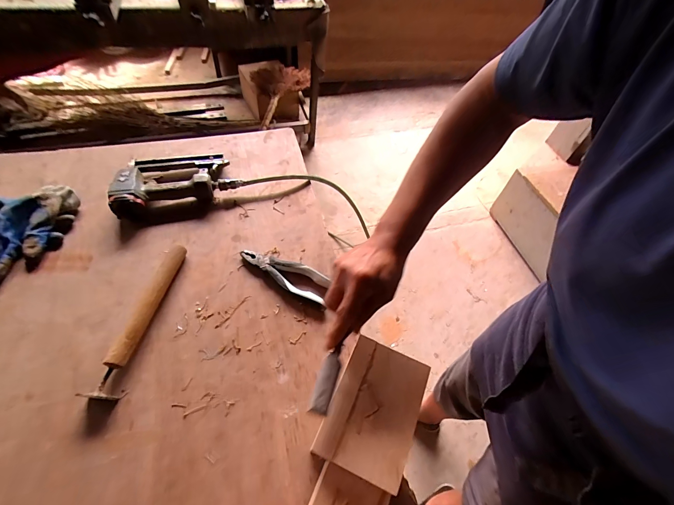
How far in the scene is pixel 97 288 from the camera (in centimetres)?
57.5

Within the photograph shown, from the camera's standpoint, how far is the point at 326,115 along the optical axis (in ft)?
8.928

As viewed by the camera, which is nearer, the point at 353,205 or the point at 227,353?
the point at 227,353

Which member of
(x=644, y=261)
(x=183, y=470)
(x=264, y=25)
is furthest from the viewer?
(x=264, y=25)

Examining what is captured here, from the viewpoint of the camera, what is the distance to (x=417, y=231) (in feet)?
1.393

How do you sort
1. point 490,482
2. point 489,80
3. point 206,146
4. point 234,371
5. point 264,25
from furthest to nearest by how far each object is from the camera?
point 264,25 > point 206,146 > point 490,482 > point 234,371 > point 489,80

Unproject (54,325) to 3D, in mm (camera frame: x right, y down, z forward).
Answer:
(-481, 124, 533)

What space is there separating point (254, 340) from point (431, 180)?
1.248 feet

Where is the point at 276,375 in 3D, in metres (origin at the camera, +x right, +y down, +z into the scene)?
(-0.098, 0.198, 0.504)

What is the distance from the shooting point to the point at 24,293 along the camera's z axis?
21.96 inches

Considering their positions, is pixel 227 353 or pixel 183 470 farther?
pixel 227 353

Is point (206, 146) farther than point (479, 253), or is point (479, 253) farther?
point (479, 253)

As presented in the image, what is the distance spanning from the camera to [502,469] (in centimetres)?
57.4

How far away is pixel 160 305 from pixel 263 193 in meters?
0.327

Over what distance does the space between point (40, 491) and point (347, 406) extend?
41.4 cm

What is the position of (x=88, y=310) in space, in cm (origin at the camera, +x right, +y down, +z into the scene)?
(-43.5, 10.2, 54.9)

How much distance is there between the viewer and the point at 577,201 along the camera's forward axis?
10.87 inches

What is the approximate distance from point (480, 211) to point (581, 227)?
72.28 inches

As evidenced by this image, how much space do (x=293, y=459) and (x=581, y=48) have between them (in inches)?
21.97

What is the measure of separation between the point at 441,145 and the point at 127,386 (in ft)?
1.883

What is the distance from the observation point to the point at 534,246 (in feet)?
5.591

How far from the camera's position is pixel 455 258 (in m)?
1.701

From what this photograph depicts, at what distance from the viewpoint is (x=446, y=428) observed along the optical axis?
119.8cm
